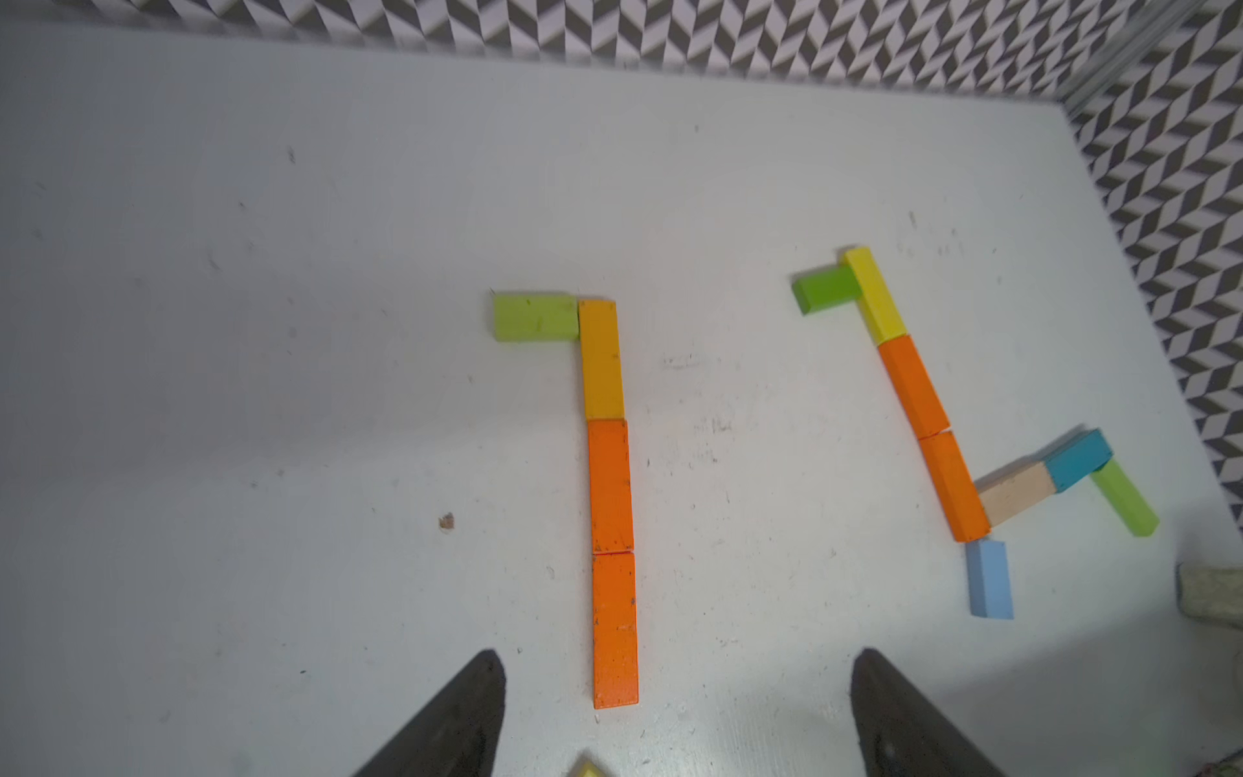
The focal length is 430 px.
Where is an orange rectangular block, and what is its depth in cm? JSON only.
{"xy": [929, 422], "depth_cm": 38.0}
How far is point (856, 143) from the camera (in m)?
0.473
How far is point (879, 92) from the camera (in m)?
0.505
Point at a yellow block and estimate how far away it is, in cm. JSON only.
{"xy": [882, 319], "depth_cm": 39.5}
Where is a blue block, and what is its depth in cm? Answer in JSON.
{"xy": [986, 551], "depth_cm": 36.4}
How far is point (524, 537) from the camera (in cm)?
29.7
